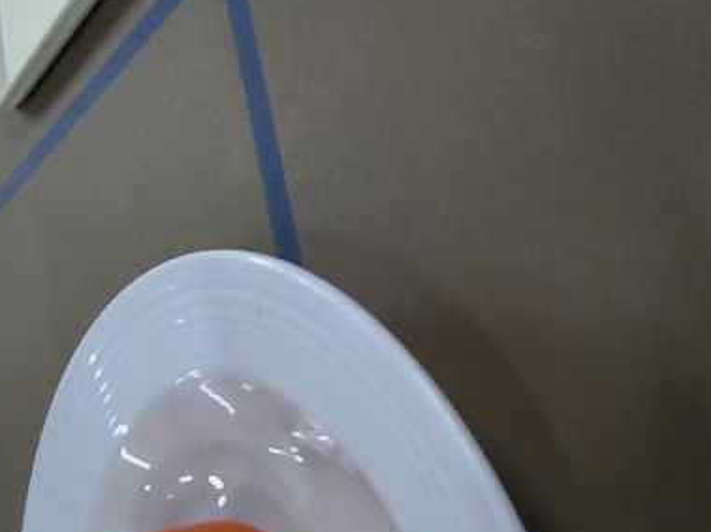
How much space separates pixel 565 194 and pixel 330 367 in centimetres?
6.0

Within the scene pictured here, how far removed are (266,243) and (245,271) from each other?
0.189 feet

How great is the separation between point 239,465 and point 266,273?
69 millimetres

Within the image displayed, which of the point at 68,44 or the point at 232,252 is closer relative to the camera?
the point at 232,252

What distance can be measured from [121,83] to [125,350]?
0.13 meters

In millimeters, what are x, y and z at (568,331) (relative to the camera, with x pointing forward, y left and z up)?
(177, -43, -13)

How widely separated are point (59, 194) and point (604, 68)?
0.860 ft

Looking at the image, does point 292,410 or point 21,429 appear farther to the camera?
point 21,429

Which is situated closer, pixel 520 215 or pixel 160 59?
pixel 520 215

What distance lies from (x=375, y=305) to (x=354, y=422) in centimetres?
5.1

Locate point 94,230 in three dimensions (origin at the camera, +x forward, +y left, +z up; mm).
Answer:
(342, 103, 14)

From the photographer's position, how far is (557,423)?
0.18 metres

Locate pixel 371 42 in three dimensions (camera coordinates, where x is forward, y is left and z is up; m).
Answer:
(0.226, -0.004, 0.058)

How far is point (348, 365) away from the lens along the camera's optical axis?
17.4 cm

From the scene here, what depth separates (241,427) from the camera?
22.6 cm

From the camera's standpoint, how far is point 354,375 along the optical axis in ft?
0.57

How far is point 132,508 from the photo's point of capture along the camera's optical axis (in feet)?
0.86

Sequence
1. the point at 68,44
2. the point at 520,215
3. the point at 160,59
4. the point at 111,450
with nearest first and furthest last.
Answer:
1. the point at 520,215
2. the point at 111,450
3. the point at 160,59
4. the point at 68,44

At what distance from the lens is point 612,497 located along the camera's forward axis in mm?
168

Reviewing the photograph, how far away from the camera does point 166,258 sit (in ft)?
0.98

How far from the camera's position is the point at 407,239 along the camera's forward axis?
0.21 meters

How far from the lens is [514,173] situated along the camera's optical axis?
0.19 metres

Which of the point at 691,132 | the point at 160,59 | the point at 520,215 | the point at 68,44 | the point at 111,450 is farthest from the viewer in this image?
the point at 68,44
